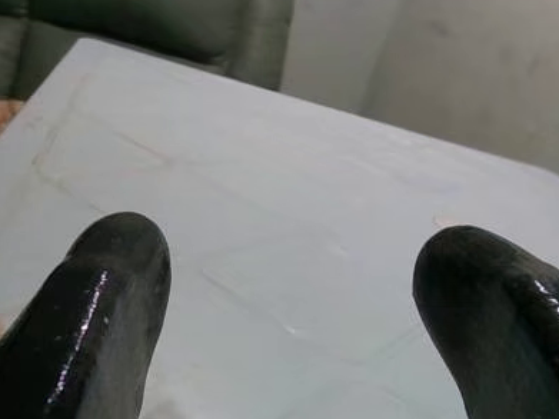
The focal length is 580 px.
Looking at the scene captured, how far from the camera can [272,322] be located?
29.9cm

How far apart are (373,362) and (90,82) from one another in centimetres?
42.9

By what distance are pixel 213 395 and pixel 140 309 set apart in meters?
0.164

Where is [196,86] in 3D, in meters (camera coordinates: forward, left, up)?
(0.716, 0.103, 0.153)

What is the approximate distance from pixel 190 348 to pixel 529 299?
0.666 ft

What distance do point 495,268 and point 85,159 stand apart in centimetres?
36.8

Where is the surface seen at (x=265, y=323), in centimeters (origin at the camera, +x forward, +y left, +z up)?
(29.6, 0.7, -5.8)

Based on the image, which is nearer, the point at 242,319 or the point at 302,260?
the point at 242,319

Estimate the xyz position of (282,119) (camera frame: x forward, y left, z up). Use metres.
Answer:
(0.712, -0.003, 0.110)

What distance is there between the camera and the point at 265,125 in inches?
26.10

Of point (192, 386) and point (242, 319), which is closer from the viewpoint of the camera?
point (192, 386)

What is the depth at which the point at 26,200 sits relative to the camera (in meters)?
0.329

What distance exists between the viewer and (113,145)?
0.451 metres

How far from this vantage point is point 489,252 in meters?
0.089

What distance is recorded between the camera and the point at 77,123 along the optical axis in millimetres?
469

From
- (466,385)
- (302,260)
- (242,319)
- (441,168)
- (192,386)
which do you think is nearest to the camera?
(466,385)

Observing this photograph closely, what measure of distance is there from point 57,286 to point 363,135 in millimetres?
717

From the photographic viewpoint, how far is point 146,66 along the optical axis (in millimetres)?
714

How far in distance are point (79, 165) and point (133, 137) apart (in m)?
0.088

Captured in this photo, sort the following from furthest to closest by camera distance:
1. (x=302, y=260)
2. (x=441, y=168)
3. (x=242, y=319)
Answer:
(x=441, y=168)
(x=302, y=260)
(x=242, y=319)

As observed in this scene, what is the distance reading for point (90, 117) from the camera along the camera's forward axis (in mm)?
488

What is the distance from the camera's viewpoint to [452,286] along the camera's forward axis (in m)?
0.094

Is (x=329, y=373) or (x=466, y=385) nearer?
(x=466, y=385)
